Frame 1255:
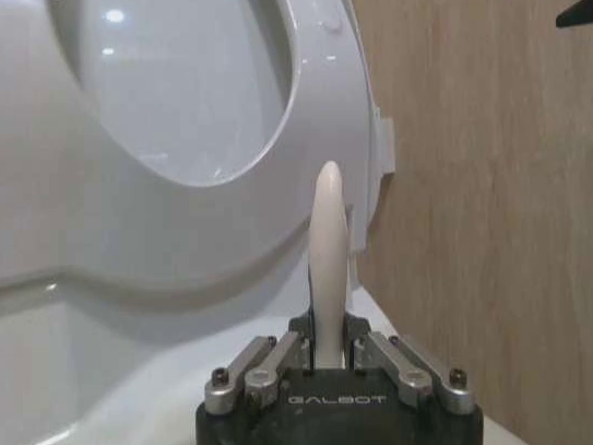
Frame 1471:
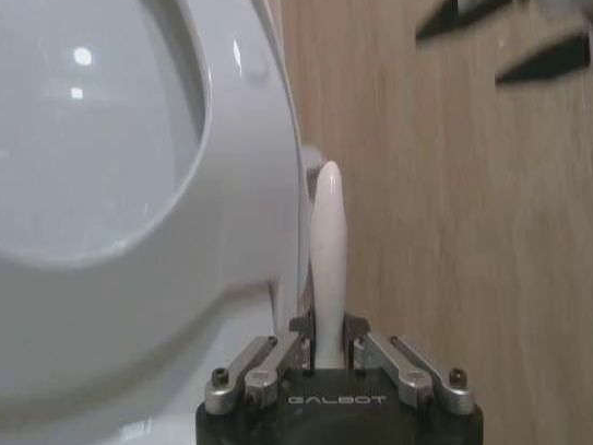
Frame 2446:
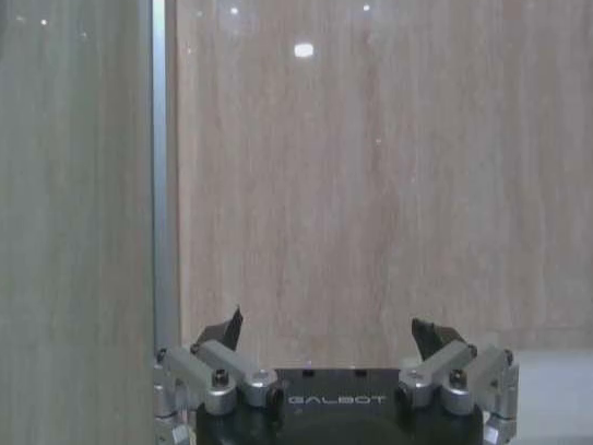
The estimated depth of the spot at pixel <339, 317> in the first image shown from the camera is 7 in.
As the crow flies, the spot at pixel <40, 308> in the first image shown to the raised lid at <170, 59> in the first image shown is 8 in.
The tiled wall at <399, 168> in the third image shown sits 22 in from the camera.
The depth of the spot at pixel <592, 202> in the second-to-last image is 15 in.
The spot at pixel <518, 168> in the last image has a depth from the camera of 21 in.
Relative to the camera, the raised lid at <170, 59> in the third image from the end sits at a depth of 14 in.
